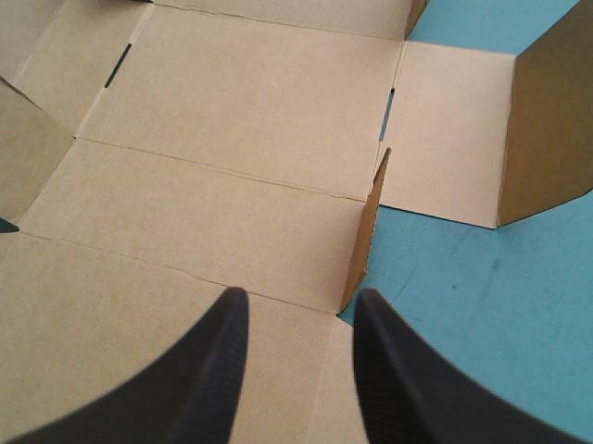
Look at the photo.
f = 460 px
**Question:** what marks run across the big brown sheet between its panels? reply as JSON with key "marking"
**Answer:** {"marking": "straight fold creases"}

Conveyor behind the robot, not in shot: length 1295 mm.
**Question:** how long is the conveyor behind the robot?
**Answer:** The conveyor is 1295 mm long.

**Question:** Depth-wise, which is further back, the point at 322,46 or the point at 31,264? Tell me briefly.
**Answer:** The farther one is the point at 322,46.

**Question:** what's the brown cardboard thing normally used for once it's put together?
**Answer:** packing and shipping goods

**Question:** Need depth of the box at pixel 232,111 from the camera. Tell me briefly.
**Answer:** About 43.4cm.

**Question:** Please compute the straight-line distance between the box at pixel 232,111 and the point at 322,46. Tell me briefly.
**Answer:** Roughly 11.4cm in a straight line.

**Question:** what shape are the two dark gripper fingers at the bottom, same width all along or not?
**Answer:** They taper, getting narrower toward the tips.

